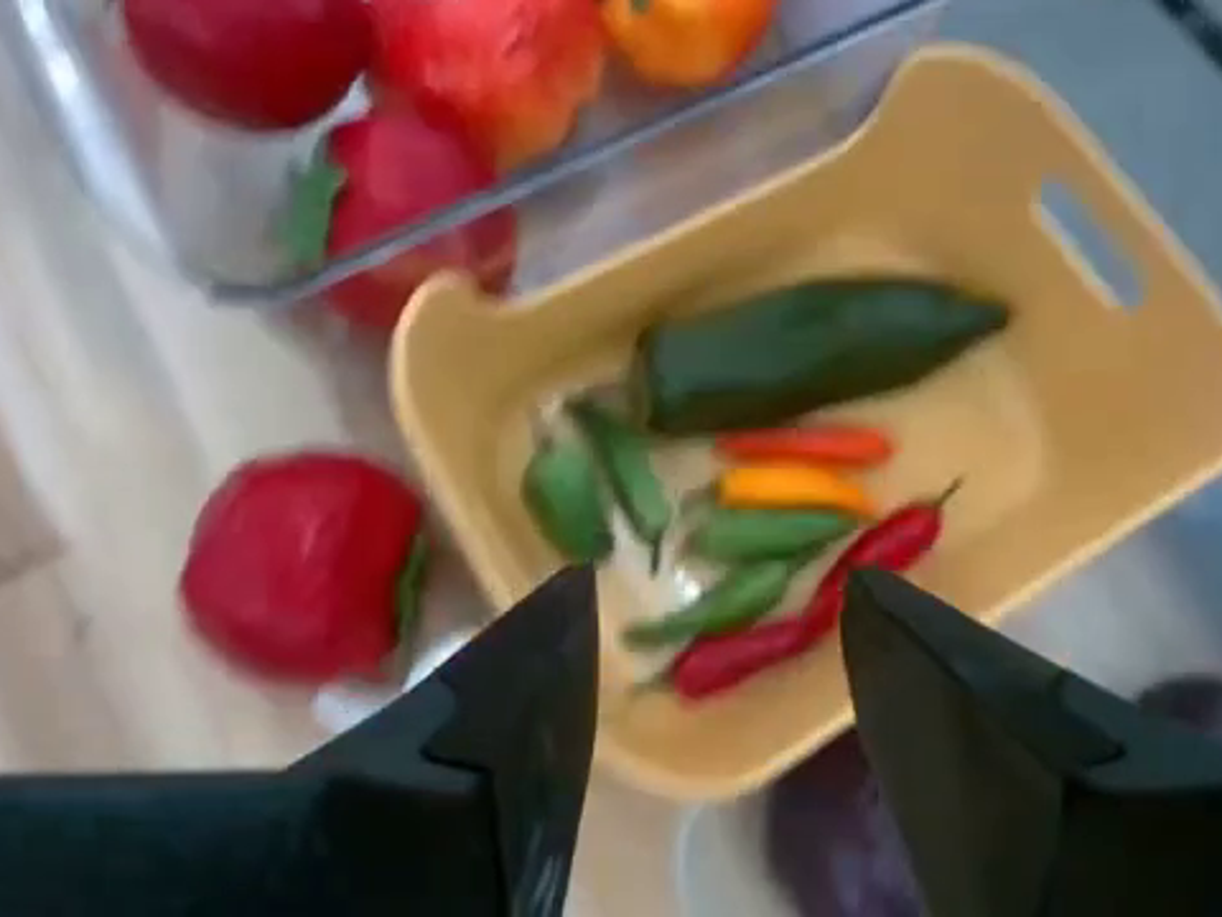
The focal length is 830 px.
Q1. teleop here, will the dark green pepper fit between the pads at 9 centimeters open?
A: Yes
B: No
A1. A

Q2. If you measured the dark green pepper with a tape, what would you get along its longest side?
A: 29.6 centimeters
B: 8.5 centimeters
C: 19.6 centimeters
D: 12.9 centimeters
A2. D

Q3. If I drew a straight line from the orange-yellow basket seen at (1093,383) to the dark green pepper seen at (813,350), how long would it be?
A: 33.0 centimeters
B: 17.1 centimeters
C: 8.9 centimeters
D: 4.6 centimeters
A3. C

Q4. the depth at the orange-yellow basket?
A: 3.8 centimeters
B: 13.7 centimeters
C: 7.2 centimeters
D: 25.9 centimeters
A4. D

